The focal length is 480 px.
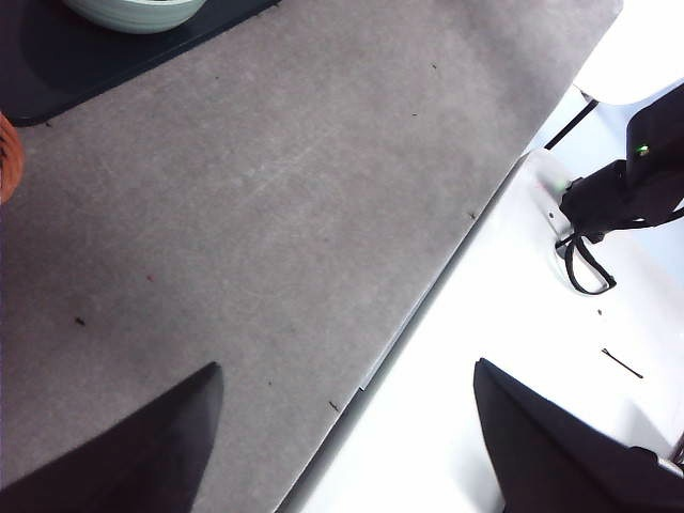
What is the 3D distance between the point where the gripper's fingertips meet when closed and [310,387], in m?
0.202

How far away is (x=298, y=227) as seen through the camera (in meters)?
0.351

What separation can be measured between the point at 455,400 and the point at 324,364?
0.364ft

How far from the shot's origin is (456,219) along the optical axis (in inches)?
16.97

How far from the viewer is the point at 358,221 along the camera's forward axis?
0.378 meters

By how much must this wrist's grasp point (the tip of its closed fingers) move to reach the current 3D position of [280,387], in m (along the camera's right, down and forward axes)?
(-0.045, 0.053, 0.184)

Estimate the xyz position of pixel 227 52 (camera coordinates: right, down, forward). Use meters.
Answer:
(-0.094, -0.156, 0.372)

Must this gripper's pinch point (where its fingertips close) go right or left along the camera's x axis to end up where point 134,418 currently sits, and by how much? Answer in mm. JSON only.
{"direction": "left", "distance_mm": 42}

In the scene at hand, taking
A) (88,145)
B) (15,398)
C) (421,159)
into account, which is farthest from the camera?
(421,159)

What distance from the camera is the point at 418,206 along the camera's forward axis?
0.415 m

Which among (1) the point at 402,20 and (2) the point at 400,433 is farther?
(1) the point at 402,20

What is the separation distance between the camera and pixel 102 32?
12.75 inches

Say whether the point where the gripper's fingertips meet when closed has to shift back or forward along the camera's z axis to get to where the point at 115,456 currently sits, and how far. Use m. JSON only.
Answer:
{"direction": "back", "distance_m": 0.044}

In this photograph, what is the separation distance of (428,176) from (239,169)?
0.172 meters

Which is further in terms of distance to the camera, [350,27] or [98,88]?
[350,27]

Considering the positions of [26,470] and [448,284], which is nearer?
[26,470]

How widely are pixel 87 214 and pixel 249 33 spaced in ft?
0.654

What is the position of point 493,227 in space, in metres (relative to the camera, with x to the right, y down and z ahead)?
(0.133, -0.028, 0.450)

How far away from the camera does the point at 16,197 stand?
0.888 ft

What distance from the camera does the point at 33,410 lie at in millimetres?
243

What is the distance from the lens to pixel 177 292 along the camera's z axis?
29.6 centimetres

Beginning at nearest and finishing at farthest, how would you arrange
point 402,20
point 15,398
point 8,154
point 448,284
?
point 8,154 < point 15,398 < point 448,284 < point 402,20

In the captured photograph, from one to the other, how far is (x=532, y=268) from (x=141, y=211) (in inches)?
13.38

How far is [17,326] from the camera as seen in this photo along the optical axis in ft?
0.824

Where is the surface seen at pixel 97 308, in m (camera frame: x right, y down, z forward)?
(-0.141, 0.029, 0.272)

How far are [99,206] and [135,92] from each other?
0.087m

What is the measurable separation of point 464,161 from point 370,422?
0.261m
